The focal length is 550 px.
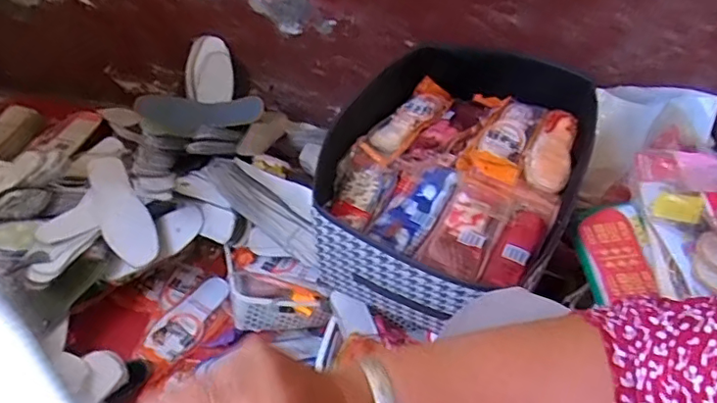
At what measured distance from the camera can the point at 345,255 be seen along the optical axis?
0.733 metres

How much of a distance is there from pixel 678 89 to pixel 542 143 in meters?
0.429

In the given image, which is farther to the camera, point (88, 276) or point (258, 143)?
point (258, 143)

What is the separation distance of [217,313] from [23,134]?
646 mm

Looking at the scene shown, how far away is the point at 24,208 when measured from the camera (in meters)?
0.899

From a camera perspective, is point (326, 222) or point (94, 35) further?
point (94, 35)

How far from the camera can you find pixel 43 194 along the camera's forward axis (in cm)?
92.2

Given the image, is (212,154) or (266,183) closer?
(266,183)

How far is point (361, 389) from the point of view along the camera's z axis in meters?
0.285

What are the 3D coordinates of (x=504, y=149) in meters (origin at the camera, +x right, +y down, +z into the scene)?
(0.233, -0.083, 0.867)

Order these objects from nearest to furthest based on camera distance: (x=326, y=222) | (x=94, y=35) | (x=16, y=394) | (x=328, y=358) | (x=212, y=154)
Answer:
(x=16, y=394), (x=326, y=222), (x=328, y=358), (x=212, y=154), (x=94, y=35)

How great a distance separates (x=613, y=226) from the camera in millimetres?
714

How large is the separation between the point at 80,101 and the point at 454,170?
0.987 metres

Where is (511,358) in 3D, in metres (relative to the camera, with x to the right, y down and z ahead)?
(0.087, 0.088, 0.315)

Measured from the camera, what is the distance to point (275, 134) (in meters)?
1.135

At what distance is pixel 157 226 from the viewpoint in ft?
3.055

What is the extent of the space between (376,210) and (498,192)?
17.8 centimetres

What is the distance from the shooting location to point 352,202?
32.35 inches

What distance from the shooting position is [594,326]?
33.9 centimetres

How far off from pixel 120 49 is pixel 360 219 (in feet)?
2.590

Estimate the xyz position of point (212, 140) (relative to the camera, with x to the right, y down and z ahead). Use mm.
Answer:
(-264, -111, 1014)

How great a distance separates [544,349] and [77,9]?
4.005ft

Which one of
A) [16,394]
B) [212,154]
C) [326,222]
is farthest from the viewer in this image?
[212,154]
